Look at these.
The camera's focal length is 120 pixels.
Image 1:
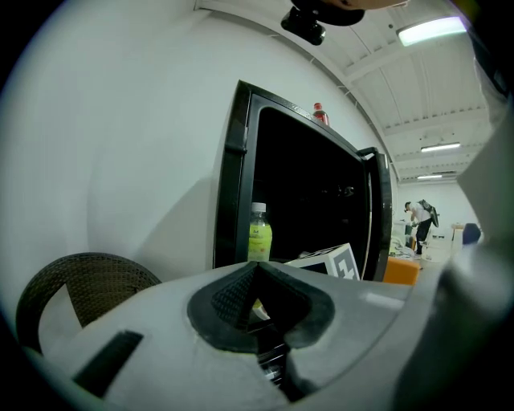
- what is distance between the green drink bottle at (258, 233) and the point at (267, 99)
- Around 0.210 m
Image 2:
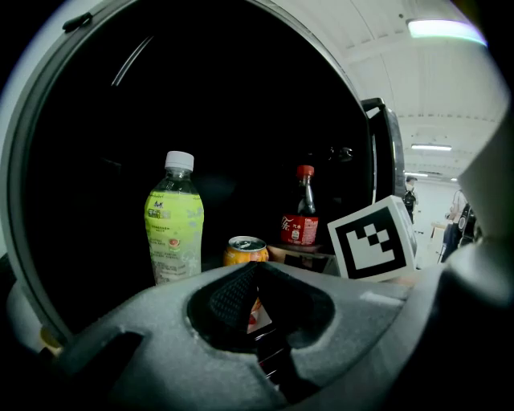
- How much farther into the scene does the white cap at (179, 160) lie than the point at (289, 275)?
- Around 0.027 m
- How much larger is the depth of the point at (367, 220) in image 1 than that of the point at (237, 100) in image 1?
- Around 0.135 m
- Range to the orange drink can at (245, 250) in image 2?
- Around 0.149 m
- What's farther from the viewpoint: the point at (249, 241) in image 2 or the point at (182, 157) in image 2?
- The point at (249, 241) in image 2
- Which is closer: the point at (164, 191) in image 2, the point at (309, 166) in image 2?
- The point at (164, 191) in image 2
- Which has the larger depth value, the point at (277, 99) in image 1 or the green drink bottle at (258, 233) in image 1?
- The green drink bottle at (258, 233) in image 1
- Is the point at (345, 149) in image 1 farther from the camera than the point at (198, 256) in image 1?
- No
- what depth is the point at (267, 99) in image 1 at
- Around 0.133 m
